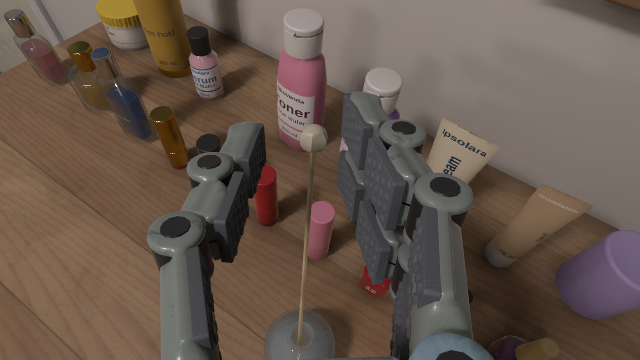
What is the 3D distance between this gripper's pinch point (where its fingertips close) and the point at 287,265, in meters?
0.213

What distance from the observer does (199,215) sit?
10.4 cm

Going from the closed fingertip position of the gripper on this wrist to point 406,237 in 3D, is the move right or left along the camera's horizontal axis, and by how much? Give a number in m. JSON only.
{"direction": "right", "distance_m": 0.031}

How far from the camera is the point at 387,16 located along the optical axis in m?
0.370

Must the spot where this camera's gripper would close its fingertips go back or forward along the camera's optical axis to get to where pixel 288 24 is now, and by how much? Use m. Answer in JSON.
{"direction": "forward", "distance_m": 0.151}

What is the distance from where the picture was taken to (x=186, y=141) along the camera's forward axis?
1.353 ft

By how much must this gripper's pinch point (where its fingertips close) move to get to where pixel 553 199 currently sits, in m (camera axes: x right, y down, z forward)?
(0.181, 0.025, 0.128)

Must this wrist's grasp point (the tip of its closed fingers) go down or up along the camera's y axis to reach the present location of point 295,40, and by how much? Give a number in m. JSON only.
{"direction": "up", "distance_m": 0.104}

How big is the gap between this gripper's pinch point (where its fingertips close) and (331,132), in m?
0.293

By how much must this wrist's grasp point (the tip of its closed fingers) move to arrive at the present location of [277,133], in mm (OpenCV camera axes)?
(-43, -44, 283)

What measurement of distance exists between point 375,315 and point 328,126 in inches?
8.74

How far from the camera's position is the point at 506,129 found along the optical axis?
381 mm

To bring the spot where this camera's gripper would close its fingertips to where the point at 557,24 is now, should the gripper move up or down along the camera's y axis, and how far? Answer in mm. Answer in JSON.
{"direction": "up", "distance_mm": 113}

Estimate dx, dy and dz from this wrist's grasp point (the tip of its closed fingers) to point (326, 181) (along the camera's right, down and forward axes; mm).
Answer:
(14, 12, 248)

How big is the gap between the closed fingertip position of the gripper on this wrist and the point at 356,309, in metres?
0.216

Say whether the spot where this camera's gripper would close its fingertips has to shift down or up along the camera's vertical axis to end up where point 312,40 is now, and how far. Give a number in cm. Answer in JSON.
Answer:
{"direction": "up", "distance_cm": 10.4}

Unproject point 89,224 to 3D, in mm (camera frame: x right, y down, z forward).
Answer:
(-219, 42, 348)

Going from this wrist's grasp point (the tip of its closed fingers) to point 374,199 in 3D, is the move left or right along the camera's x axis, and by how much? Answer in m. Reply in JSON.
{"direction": "right", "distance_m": 0.023}

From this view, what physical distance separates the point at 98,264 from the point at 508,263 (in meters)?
0.373

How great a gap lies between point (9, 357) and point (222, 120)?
0.935 ft
